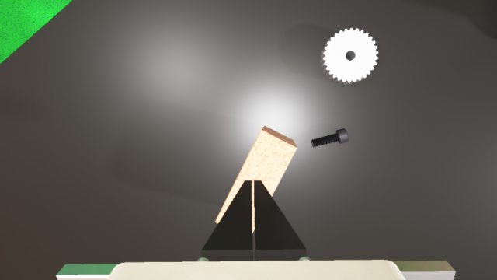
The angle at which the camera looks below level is 82 deg.
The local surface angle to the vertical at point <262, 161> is 90 deg.
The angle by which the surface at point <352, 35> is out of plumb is 90 deg.
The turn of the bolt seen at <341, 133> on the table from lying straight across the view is 15 deg.
